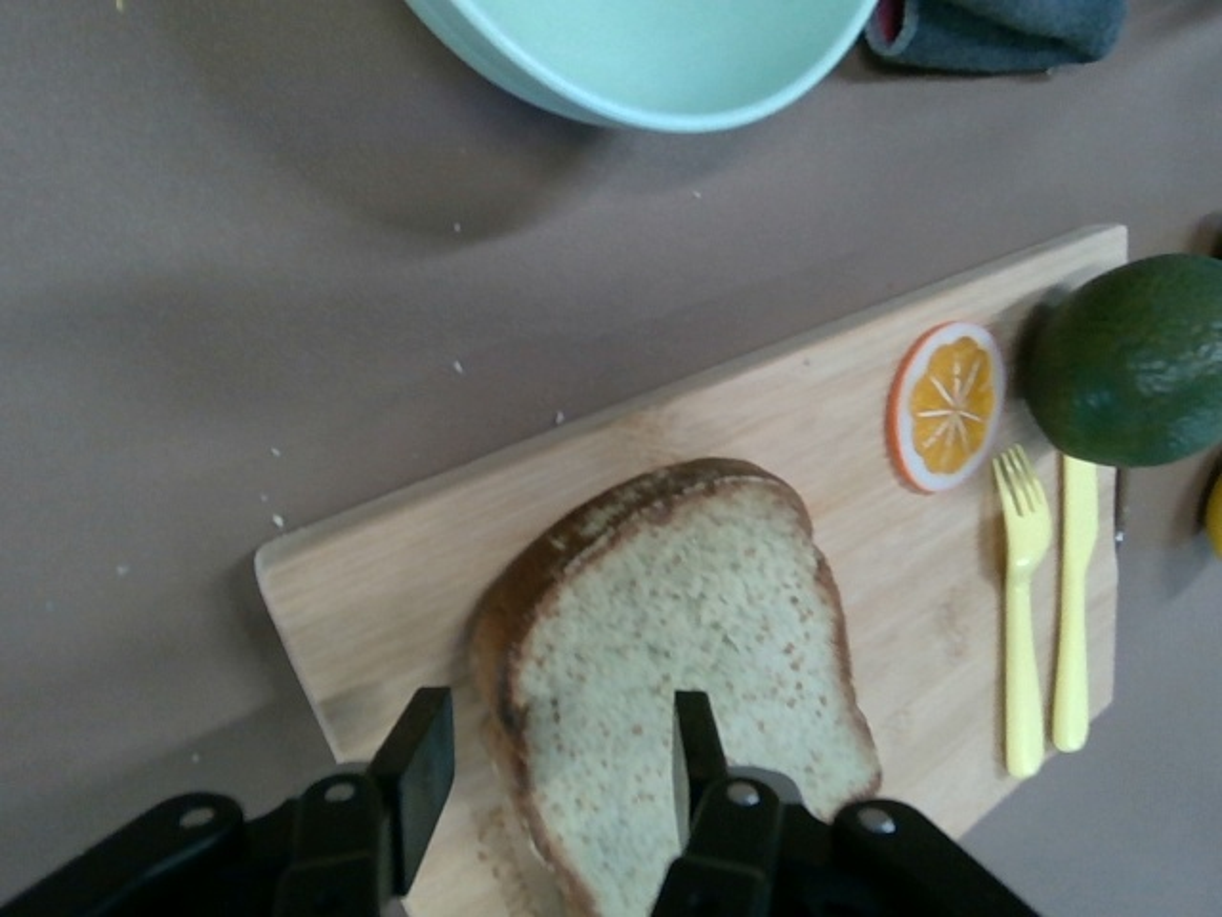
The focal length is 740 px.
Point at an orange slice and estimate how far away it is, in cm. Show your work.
Location: (948, 404)
Endpoints: (936, 491), (953, 322)
Span in pixels = sqrt((953 - 936)**2 + (491 - 322)**2) = 170 px
Real span ~ 5.8 cm
Depth = focal length * real span / span in pixels = 740 * 5.8 / 170 = 25.2 cm
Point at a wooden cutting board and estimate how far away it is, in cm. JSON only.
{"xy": [573, 497], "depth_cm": 19.1}
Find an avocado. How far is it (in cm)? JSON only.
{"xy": [1137, 360], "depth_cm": 22.6}
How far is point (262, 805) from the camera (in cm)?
17.9
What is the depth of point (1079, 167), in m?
0.29
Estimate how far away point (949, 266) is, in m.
0.26
